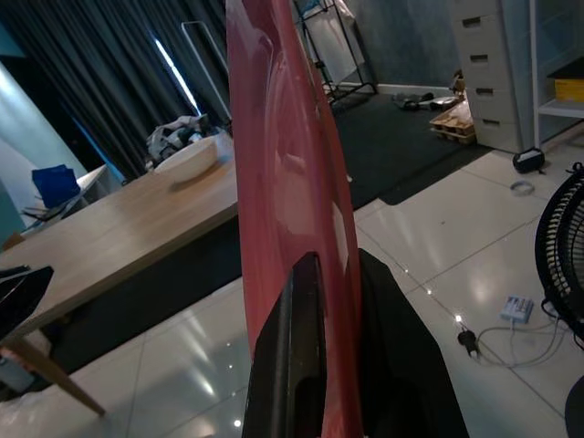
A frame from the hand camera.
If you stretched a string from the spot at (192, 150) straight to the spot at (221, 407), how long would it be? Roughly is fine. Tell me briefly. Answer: Best guess: 79 cm.
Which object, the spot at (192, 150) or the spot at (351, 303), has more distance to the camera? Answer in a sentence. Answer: The spot at (192, 150) is further away.
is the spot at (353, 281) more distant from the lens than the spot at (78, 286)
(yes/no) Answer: no
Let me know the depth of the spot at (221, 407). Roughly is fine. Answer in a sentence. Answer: It's roughly 113 cm from the lens.
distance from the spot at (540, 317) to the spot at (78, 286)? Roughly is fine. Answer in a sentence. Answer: My estimate is 100 cm.
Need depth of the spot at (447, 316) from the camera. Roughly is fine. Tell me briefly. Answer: 102 cm or so.
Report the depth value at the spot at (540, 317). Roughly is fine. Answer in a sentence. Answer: I'd say 91 cm.
